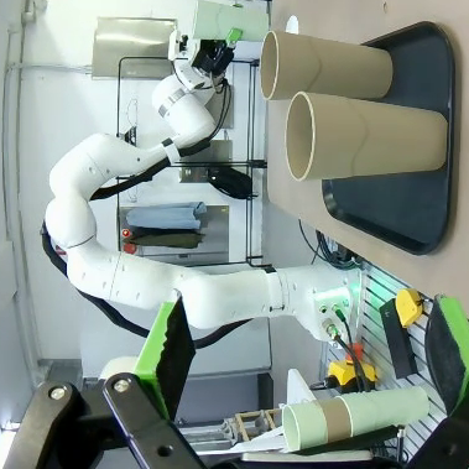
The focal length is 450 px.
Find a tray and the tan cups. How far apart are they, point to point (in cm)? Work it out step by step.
Tray: pixel (422, 185), depth ≈ 50.5 cm
Tan cups: pixel (337, 73), depth ≈ 53.1 cm
Gap in the image plane ≈ 16.5 cm
Depth gap = 53.1 − 50.5 = 2.6 cm
Distance = √(gap in the image plane² + depth gap²) = √(16.5² + 2.6²) = 16.7 cm
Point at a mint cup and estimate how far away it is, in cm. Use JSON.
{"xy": [355, 418], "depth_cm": 65.8}
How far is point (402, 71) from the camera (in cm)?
53.4
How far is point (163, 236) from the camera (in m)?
3.751
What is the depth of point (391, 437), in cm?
65.6
